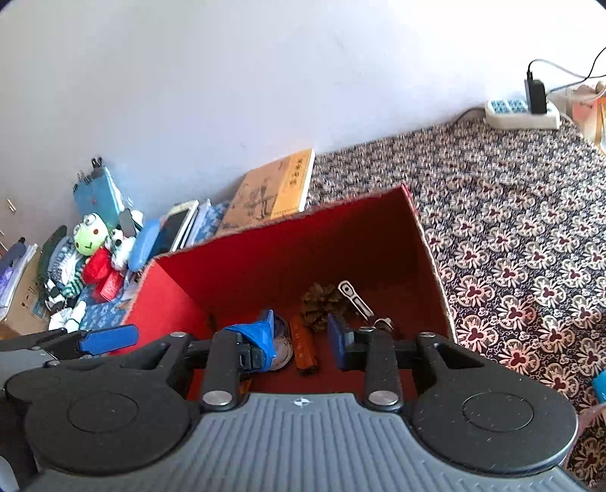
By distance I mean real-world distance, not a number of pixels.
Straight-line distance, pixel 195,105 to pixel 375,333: 64.3 cm.
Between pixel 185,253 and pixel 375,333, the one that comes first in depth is pixel 375,333.
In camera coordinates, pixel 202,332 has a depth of 34.9 cm.
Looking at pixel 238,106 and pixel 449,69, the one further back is pixel 238,106.
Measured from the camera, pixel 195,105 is 55.6 cm away.
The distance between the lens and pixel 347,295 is 27.4 cm.
